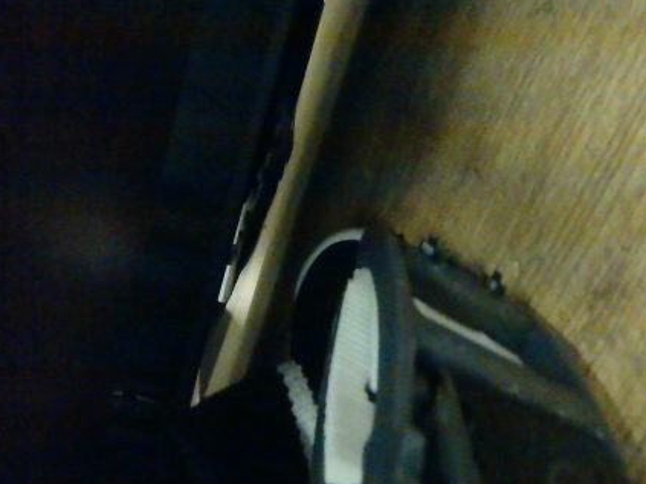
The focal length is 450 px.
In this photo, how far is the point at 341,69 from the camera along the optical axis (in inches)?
11.19

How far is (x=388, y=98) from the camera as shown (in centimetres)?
18.8

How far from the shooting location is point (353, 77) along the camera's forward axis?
25.0 centimetres

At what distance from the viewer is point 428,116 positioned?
0.147 metres

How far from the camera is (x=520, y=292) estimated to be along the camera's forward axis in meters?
0.091

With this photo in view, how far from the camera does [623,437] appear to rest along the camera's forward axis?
68 mm

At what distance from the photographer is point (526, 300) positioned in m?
0.089
